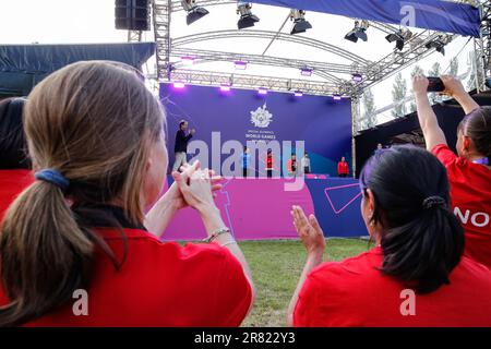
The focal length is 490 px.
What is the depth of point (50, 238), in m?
0.69
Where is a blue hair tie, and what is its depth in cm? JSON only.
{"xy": [52, 178], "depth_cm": 70.4}
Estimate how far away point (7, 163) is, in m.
0.98
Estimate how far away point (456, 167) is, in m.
1.04
